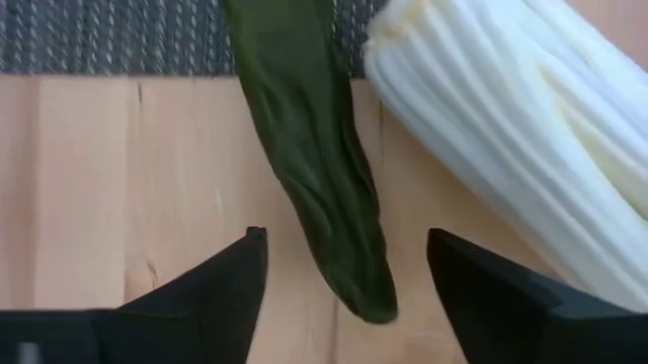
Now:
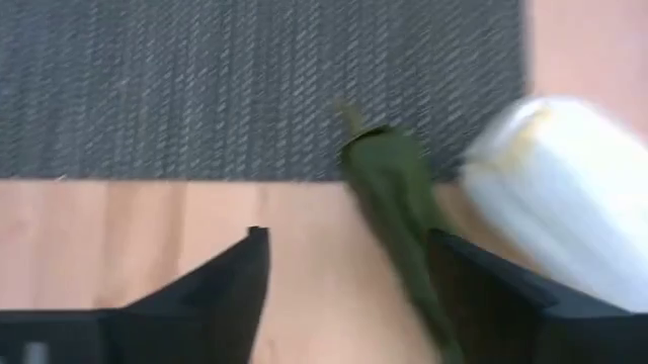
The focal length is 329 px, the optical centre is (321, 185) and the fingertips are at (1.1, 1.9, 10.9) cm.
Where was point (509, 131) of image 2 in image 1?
out of view
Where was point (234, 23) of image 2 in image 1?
out of view
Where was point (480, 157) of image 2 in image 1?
[382, 23]
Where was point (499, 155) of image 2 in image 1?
[403, 12]
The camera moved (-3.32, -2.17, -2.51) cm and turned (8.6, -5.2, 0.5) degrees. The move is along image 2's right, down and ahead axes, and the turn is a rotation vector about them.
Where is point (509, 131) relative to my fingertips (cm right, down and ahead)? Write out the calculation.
Same point in image 1: out of view, so can't triangulate
Estimated depth ~ 11.5 cm
Right of the camera = (x - centre x) * depth / focal length = (509 - 321) * 11.5 / 329 = 6.6 cm
Down from the camera = (y - centre y) * depth / focal length = (131 - 185) * 11.5 / 329 = -1.9 cm
From the fingertips = (right, down, depth) - fingertips = (6.6, -1.9, 11.5) - (1.1, 1.9, 10.9) = (5.5, -3.8, 0.6) cm
Between the fingers? no
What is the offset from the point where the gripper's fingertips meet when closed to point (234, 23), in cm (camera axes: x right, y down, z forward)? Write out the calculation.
Same point in image 1: out of view, so can't triangulate
Estimated depth ~ 18.7 cm
Right of the camera = (x - centre x) * depth / focal length = (234 - 321) * 18.7 / 329 = -4.9 cm
Down from the camera = (y - centre y) * depth / focal length = (23 - 185) * 18.7 / 329 = -9.2 cm
From the fingertips = (right, down, depth) - fingertips = (-4.9, -9.2, 18.7) - (1.1, 1.9, 10.9) = (-6.0, -11.1, 7.8) cm
Between the fingers? no
